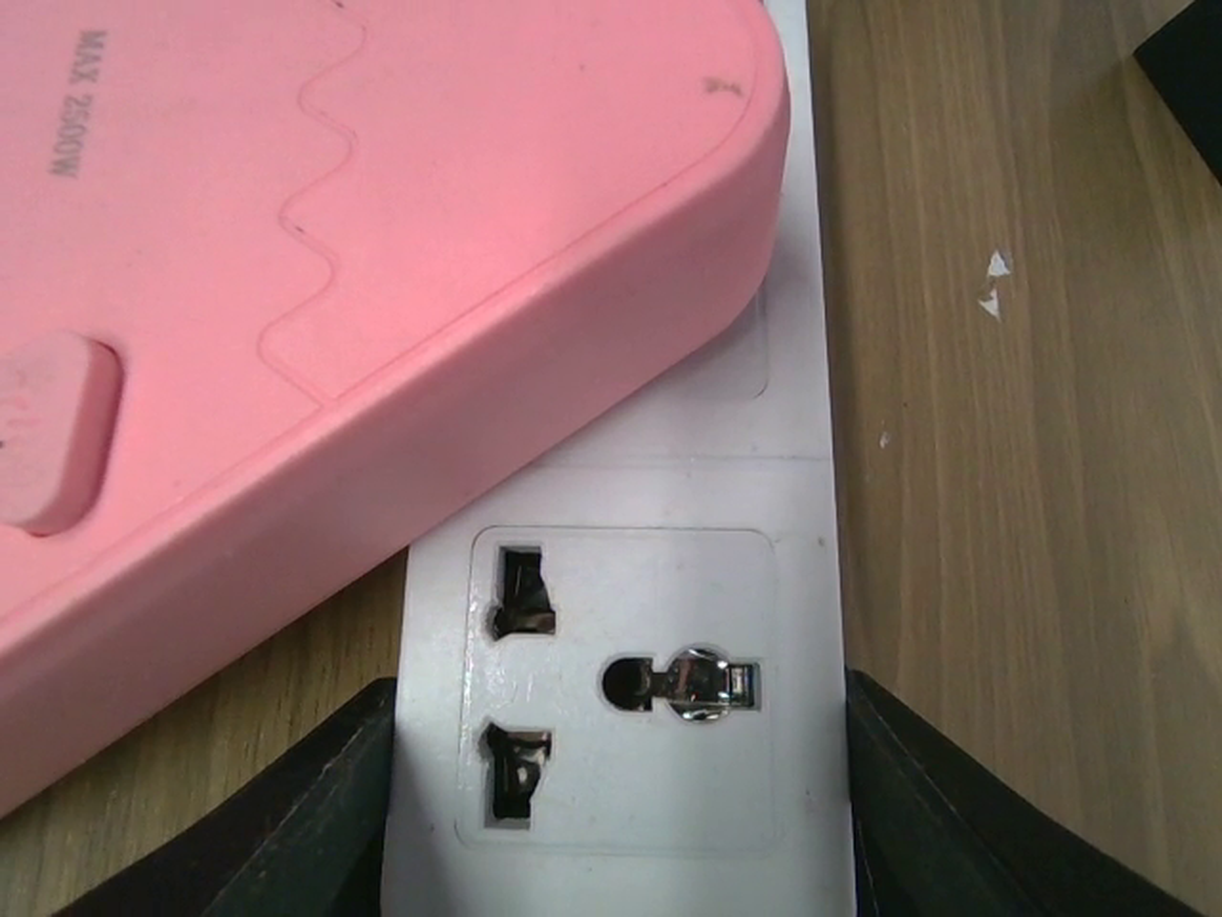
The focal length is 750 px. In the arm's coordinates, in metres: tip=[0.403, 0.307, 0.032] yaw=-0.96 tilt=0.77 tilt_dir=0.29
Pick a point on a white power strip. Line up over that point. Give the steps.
White power strip: pixel (621, 711)
Going straight down, the gripper lands at: (617, 718)
Error right in the image ≈ -0.004 m
Error up in the image ≈ 0.001 m
Image right, in the arm's axes = (cos(yaw), sin(yaw)) = (cos(-0.96), sin(-0.96)) = (0.574, -0.819)
Image up, in the arm's axes = (-sin(yaw), cos(yaw)) = (0.819, 0.574)
Move = error right × image right + error up × image up = -0.004 × (0.574, -0.819) + 0.001 × (0.819, 0.574) = (-0.001, 0.004) m
Goal = tip + move = (0.403, 0.307) + (-0.001, 0.004) = (0.402, 0.311) m
Length of the move = √((-0.001)² + 0.004²) = 0.004 m
Lined up before moving (within 0.02 m)? 0.004 < 0.02, so yes
